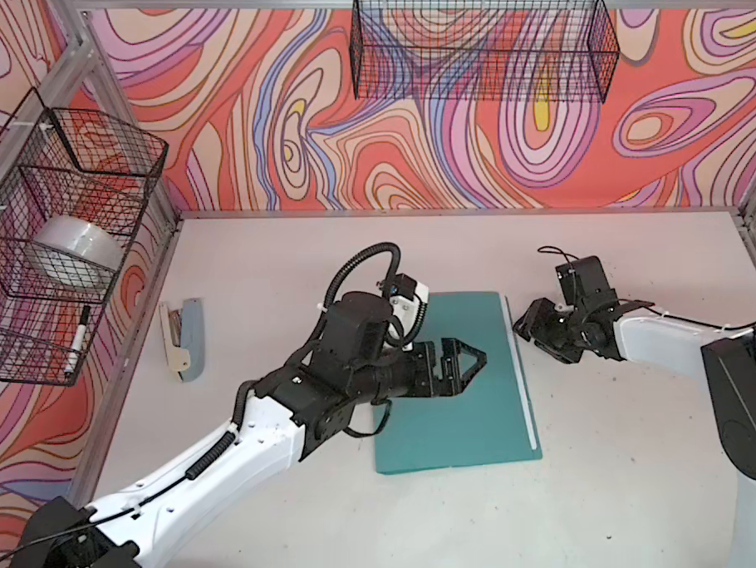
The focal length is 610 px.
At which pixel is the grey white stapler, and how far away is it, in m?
(184, 326), 1.025 m
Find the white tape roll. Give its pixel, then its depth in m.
(91, 240), 0.772 m
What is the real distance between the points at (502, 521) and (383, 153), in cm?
68.3
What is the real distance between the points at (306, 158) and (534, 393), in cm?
61.9
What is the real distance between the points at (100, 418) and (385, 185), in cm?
65.4
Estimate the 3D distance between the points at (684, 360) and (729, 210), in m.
0.77
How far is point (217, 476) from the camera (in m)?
0.49
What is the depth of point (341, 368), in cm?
61.8
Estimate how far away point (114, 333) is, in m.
1.06
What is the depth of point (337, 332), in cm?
61.4
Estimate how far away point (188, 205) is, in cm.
125.7
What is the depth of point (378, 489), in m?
0.88
